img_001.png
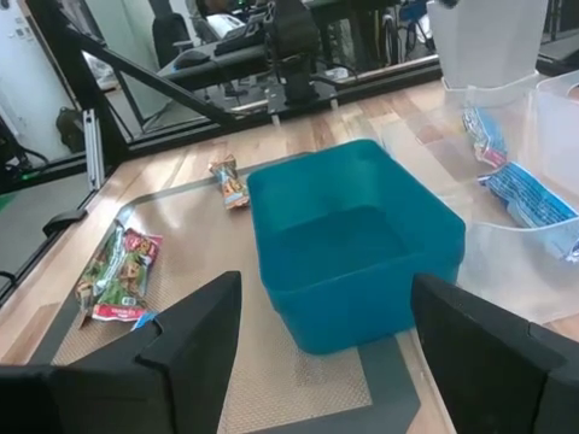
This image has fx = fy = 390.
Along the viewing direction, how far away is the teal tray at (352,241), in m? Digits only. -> 0.358
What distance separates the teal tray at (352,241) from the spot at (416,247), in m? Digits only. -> 0.063
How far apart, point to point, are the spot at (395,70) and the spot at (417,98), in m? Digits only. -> 0.128
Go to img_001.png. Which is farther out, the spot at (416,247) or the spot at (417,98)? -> spot at (417,98)
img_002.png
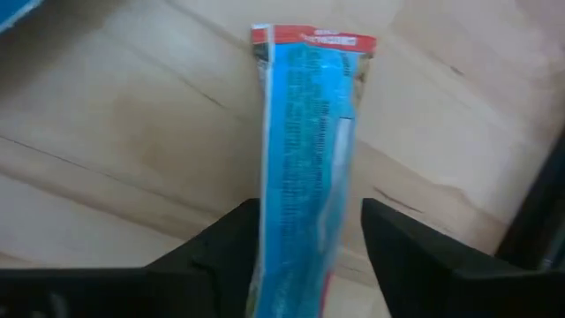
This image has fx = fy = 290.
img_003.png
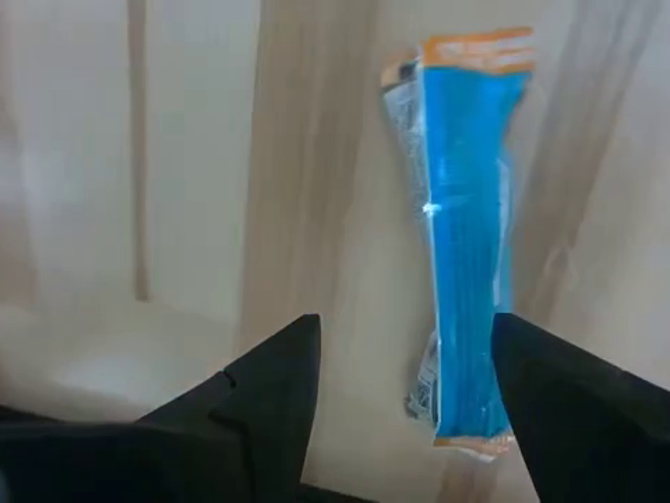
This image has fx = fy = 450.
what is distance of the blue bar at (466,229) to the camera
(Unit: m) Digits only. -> 0.123
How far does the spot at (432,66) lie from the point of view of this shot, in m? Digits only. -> 0.118
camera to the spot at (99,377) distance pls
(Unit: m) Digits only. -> 0.198
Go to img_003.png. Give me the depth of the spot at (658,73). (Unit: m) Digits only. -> 0.119
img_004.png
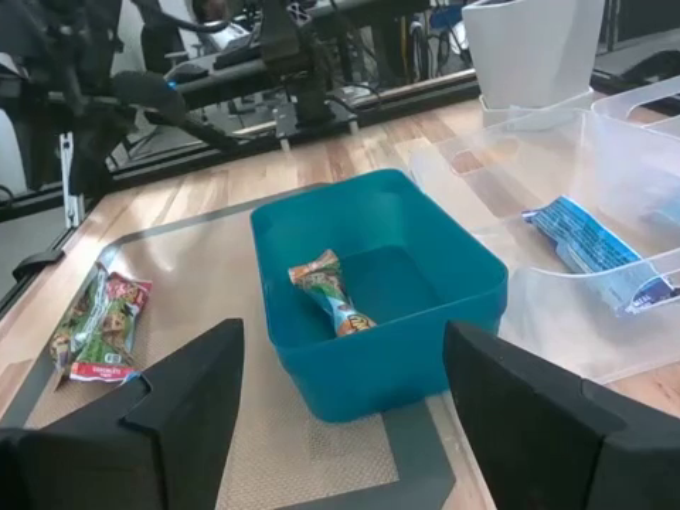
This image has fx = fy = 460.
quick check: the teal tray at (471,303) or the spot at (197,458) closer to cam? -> spot at (197,458)
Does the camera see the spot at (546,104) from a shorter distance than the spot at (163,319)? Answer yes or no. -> no
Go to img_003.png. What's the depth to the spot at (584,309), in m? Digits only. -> 0.145
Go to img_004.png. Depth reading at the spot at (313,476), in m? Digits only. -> 0.234
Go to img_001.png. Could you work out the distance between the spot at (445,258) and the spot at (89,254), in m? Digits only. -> 0.411
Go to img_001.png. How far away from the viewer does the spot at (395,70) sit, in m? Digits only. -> 0.738
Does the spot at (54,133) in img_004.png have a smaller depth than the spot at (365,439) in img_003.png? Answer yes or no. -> no
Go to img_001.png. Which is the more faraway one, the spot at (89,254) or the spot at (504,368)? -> spot at (89,254)
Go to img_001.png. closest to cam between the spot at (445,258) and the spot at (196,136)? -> spot at (445,258)
